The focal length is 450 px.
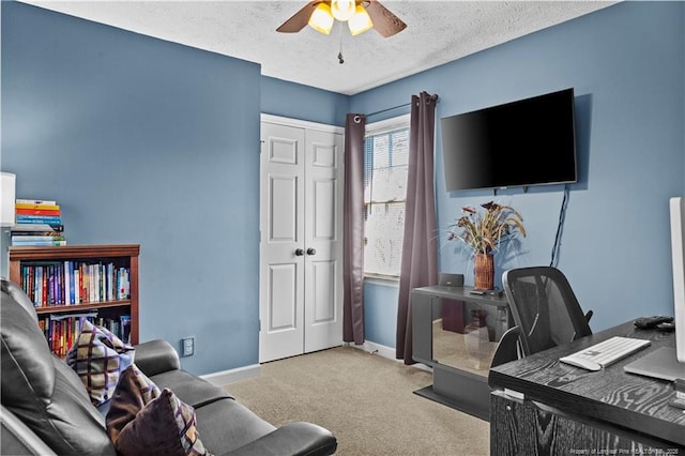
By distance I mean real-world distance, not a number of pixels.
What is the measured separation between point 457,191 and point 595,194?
3.33 ft

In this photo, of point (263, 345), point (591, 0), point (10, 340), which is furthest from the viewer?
point (263, 345)

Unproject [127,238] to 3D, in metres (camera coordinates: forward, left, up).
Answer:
(3.10, 1.49, -0.07)

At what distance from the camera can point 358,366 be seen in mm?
3939

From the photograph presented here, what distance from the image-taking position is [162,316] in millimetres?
3246

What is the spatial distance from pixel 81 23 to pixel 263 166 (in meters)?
1.70

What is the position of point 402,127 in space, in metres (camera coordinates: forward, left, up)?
(4.11, -0.56, 0.92)

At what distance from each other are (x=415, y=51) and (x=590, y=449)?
3.03 meters

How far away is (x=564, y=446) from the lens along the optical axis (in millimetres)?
1129

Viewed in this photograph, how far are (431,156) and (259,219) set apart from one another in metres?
1.55

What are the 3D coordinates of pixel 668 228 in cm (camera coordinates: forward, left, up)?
(252, -184, 0)

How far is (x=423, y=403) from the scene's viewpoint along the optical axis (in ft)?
10.3

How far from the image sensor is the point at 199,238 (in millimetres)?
3432

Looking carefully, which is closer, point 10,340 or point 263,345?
point 10,340

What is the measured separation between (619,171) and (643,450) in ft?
7.03

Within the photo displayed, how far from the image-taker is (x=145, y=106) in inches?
125

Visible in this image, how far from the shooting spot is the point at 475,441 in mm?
2576

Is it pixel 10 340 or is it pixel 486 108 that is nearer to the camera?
pixel 10 340

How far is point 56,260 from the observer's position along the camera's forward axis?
272 cm

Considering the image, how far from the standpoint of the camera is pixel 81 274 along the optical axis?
2711 mm

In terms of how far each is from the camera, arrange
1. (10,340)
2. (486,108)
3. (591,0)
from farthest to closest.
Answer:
(486,108)
(591,0)
(10,340)

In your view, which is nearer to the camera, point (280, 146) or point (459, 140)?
point (459, 140)

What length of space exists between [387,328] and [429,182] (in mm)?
1465
